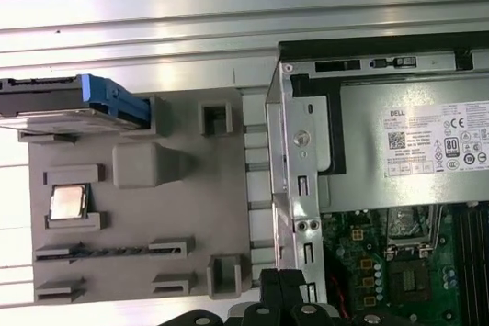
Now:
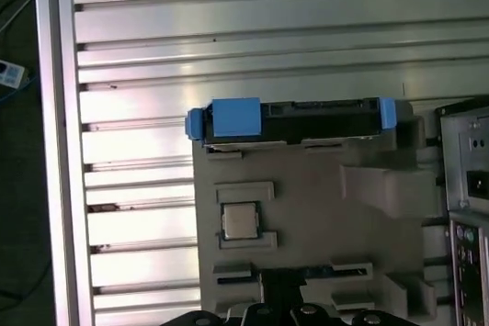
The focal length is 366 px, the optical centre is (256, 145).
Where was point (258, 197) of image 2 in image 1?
[87, 180]
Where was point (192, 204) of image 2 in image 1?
[28, 187]
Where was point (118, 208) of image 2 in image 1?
out of view
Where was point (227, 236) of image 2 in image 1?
[53, 216]
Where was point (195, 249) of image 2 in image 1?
[29, 230]
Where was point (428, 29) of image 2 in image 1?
[261, 20]
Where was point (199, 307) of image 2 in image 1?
[32, 285]
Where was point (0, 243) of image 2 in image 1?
out of view
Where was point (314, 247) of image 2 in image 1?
[141, 228]
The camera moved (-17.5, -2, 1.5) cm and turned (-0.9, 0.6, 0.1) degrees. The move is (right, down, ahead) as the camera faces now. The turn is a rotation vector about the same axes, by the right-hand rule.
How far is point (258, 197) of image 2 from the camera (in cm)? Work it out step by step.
Same point in image 1: (87, 180)
Lens distortion: small
With the camera's turn undone = (87, 180) rotated by (0.9, -0.6, -0.1) degrees = (83, 175)
Shift in x = 83 - 258 = -175 px
Pixels from centre = 83 - 256 = -173 px
Depth = (focal length * move right - pixels from centre * move ahead) / shift = (366 * (-17.5) - (-173) * 1.5) / (-175) = (-6405 - (-259.5)) / (-175) = -6145.5 / (-175) = 35.1 cm
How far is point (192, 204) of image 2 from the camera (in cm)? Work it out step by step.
Same point in image 1: (28, 187)
Lens distortion: small
With the camera's turn undone = (28, 187) rotated by (0.9, -0.6, -0.1) degrees = (23, 182)
Shift in x = 23 - 192 = -169 px
Pixels from centre = 23 - 256 = -233 px
Depth = (focal length * move right - pixels from centre * move ahead) / shift = (366 * (-17.5) - (-233) * 1.5) / (-169) = (-6405 - (-349.5)) / (-169) = -6055.5 / (-169) = 35.8 cm
